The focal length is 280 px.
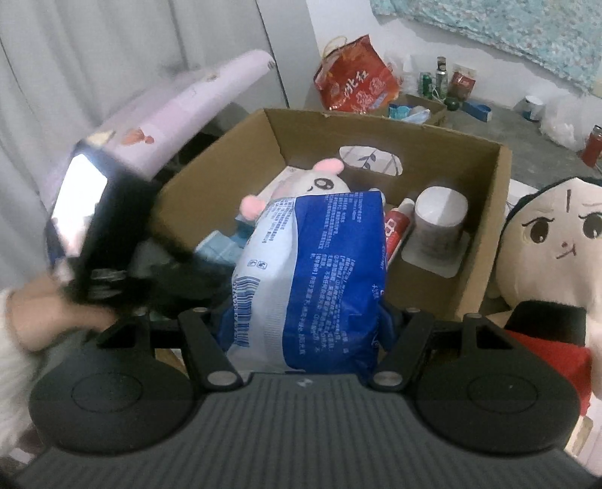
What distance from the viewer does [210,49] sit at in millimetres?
898

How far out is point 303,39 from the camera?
36.56 inches

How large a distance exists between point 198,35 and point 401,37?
39.79 inches

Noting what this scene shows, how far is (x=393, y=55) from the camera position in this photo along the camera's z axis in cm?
118.0

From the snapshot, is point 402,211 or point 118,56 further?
point 118,56

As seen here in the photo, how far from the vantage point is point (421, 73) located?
45.75 inches

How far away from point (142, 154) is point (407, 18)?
1.351 m

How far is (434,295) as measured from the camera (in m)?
0.240

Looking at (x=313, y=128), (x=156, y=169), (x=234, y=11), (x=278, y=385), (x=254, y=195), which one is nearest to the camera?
(x=278, y=385)

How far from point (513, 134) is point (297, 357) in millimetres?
1424

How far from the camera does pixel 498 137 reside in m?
0.981

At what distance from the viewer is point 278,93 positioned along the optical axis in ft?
4.107

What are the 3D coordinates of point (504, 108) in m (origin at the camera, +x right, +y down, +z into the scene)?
(1.062, -0.668, 1.071)

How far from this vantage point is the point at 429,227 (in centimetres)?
23.1

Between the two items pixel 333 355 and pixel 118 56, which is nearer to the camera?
pixel 333 355

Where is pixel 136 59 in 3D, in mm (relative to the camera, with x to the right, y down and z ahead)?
(-658, -681, 767)

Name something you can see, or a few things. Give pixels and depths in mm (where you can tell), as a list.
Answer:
- blue-and-white soft pack [312, 271]
- cardboard box [489, 211]
- white roll [440, 222]: 224 mm
- large doll [553, 241]
- red-and-white tube [395, 230]: 267 mm

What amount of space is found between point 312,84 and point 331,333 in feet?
3.983
